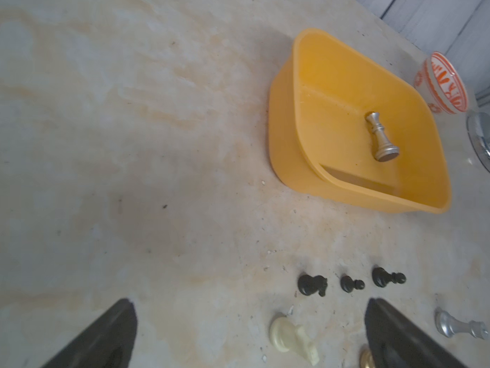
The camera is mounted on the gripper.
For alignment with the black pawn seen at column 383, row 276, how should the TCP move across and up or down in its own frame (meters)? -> 0.160 meters right and 0.135 meters down.
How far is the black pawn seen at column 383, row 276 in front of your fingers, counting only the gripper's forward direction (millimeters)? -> Around 127 millimeters.
